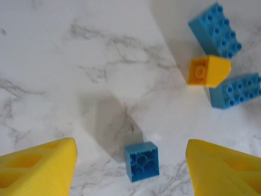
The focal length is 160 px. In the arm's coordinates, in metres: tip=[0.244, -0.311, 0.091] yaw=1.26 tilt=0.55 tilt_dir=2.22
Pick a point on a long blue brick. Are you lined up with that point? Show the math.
Long blue brick: pixel (236, 91)
Spot straight below the gripper: (107, 119)
Gap right in the picture ~ 0.155 m
Gap up in the picture ~ 0.031 m
Picture right, in the arm's axes = (cos(yaw), sin(yaw)) = (cos(1.26), sin(1.26)) = (0.306, 0.952)
Picture up, in the arm's axes = (-sin(yaw), cos(yaw)) = (-0.952, 0.306)
Move = gap right * picture right + gap up * picture up = 0.155 * (0.306, 0.952) + 0.031 * (-0.952, 0.306) = (0.018, 0.157) m
Goal = tip + move = (0.244, -0.311) + (0.018, 0.157) = (0.262, -0.154) m
Length of the move = sqrt(0.018**2 + 0.157**2) = 0.158 m
Lined up (within 0.02 m)? 0.158 >= 0.02, so no
